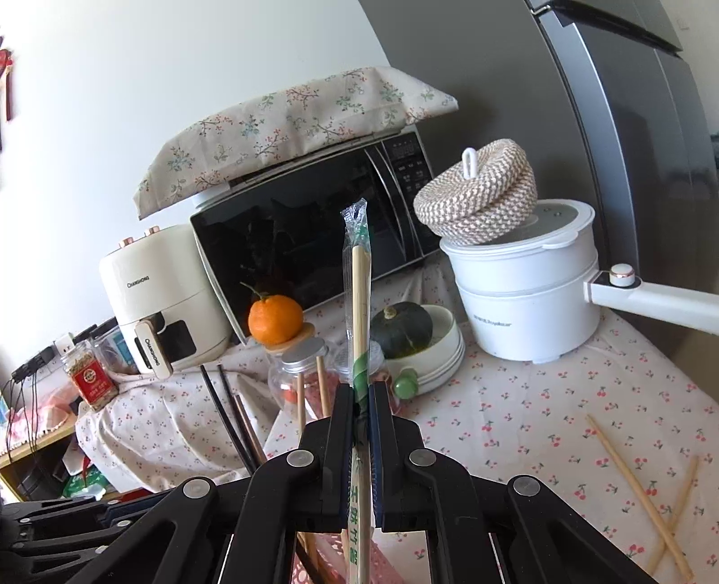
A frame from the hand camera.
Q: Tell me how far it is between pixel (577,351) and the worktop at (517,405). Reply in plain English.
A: The straight-line distance between pixel (577,351) and the worktop at (517,405) is 13.3 cm.
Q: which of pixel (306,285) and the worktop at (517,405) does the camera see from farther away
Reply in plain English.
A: Of the two, pixel (306,285) and the worktop at (517,405), the farther is pixel (306,285).
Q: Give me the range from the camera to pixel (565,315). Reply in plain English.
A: In this image, the depth of pixel (565,315) is roughly 37.3 cm.
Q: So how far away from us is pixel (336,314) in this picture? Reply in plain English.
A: The camera sees pixel (336,314) at a depth of 65.1 cm.
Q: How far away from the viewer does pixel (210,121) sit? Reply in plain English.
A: The camera is separated from pixel (210,121) by 46.2 cm.
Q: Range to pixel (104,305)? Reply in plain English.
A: Pixel (104,305) sits 74.7 cm from the camera.
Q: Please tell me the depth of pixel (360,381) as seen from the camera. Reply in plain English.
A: The depth at pixel (360,381) is 12.2 cm.
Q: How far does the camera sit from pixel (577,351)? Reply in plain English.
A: Along the camera's viewing axis, pixel (577,351) is 40.1 cm out.
